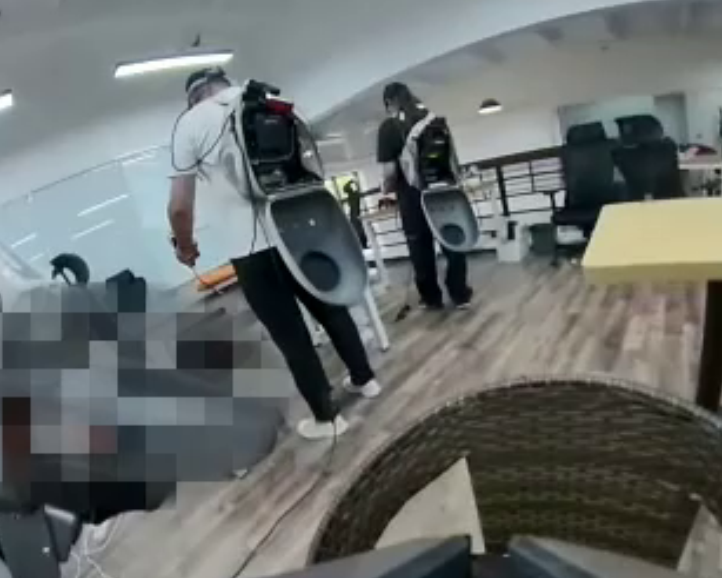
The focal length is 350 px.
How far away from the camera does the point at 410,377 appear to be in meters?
1.916

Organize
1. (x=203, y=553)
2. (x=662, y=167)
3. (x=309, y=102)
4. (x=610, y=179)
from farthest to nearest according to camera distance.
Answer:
(x=309, y=102) → (x=610, y=179) → (x=662, y=167) → (x=203, y=553)

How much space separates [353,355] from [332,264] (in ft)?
1.929

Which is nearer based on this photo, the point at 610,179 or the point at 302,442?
the point at 302,442

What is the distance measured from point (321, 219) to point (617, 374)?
1399mm

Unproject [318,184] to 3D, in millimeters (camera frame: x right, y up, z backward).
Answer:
(-171, 402, -1438)

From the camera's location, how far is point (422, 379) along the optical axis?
6.029ft

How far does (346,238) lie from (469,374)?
0.891 metres

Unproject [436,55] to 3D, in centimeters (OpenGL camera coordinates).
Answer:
(61.9, 247.9, -350.0)

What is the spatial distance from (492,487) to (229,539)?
140.7 cm

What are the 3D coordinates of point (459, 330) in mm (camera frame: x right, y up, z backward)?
(627, -258, -2230)

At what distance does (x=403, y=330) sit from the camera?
8.518 feet

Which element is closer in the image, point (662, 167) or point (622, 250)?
point (622, 250)

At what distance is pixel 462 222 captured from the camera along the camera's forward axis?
7.637 feet

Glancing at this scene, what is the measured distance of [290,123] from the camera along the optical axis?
1377 millimetres

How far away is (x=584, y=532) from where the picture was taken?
0.303 metres

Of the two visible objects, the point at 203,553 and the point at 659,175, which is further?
the point at 659,175

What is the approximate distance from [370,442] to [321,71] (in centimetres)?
474.7

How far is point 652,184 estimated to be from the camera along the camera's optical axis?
1.774 meters

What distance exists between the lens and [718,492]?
0.175 metres

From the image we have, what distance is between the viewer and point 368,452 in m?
1.450

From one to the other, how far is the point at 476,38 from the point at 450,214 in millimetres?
2204

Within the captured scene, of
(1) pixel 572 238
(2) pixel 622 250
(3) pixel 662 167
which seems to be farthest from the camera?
(1) pixel 572 238
